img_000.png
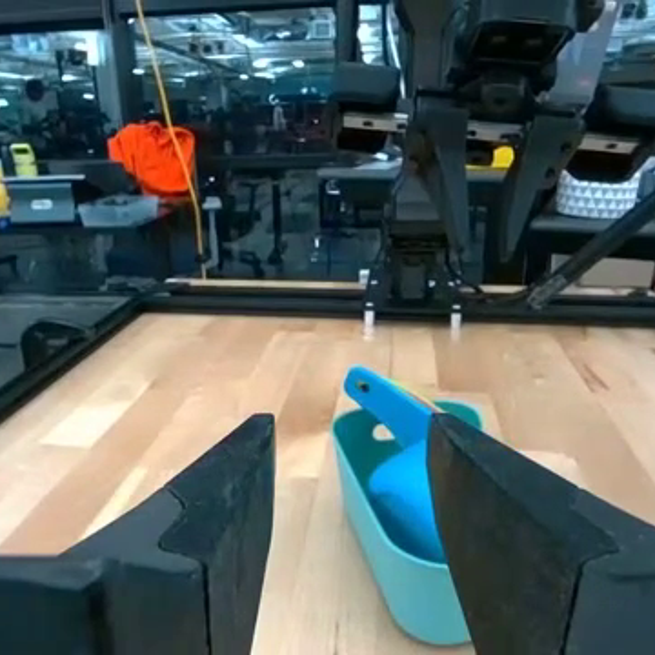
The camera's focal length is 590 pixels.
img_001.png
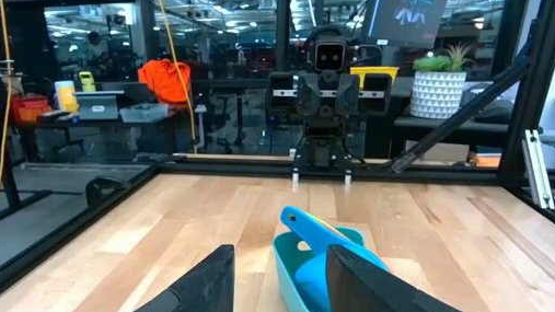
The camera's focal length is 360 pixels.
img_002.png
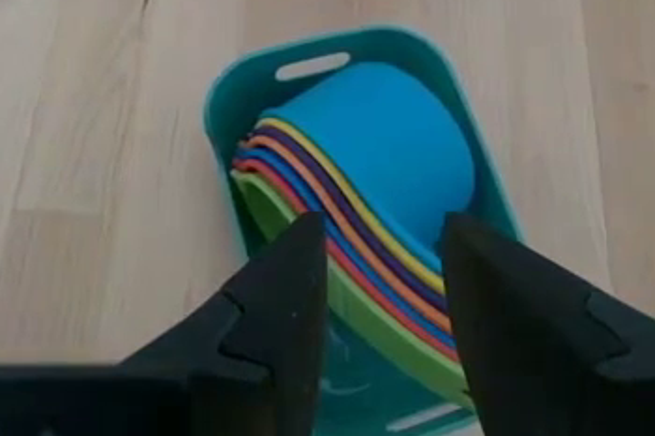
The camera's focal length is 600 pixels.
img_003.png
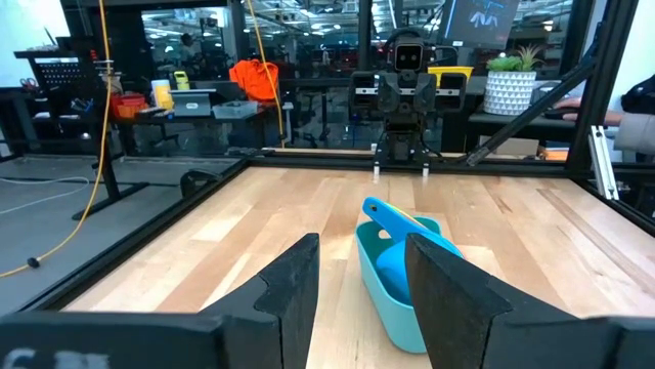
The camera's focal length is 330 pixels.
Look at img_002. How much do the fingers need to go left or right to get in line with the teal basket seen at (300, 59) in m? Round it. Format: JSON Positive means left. {"left_m": 0.03}
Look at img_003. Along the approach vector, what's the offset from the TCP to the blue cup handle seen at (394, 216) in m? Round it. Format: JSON {"value_m": 0.22}
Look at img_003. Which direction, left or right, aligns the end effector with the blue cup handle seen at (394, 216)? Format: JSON {"value": "right"}
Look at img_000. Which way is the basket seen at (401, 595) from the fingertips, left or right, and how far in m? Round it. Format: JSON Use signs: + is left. {"left_m": -0.04}
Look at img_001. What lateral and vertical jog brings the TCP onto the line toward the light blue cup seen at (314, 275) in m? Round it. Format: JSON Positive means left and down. {"left_m": -0.05, "down_m": 0.11}
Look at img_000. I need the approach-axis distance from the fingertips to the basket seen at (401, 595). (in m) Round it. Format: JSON {"value_m": 0.12}
